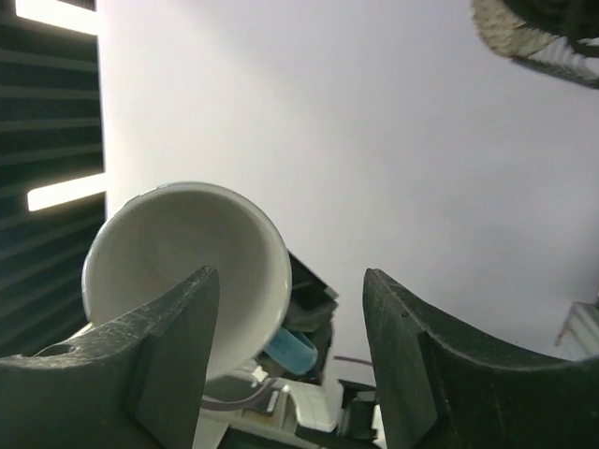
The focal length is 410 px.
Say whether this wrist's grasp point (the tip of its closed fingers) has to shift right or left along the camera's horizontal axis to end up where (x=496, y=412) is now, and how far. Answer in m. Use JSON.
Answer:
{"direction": "right", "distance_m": 0.029}

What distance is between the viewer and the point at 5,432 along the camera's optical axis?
0.045 meters

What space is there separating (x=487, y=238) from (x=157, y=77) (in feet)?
2.148

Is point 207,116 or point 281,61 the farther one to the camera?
point 207,116

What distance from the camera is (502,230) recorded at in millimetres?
681

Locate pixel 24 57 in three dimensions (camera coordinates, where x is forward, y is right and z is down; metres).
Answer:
(2.038, -1.397, -0.850)

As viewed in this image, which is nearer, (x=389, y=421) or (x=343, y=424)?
(x=389, y=421)

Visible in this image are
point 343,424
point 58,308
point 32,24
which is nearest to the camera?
point 343,424

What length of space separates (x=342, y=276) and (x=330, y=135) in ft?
0.872

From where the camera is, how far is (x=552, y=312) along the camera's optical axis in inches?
27.66

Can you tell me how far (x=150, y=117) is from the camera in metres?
0.776

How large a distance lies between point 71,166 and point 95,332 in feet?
9.155

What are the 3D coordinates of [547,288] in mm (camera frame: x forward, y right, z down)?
(692, 426, 110)

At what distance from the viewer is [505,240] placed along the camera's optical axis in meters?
0.684

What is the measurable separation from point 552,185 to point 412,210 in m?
0.220

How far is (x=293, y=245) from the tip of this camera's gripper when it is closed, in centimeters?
63.5

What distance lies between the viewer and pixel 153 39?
72.8 cm

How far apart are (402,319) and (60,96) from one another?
106.64 inches

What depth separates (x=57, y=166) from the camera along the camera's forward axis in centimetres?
238.3

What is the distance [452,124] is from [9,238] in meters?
2.425

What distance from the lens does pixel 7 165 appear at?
208.4cm

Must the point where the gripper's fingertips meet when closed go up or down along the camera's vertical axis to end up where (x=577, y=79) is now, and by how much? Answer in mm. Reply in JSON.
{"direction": "up", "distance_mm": 115}

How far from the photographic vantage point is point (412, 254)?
0.731m

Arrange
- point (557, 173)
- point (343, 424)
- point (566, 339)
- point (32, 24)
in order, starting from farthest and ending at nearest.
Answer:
point (32, 24) → point (566, 339) → point (557, 173) → point (343, 424)

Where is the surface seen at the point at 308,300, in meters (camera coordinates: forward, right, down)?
(0.271, 0.006, 0.051)

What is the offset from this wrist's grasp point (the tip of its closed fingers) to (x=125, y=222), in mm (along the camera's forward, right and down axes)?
(7, -64, -19)

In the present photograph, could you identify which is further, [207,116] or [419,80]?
[207,116]
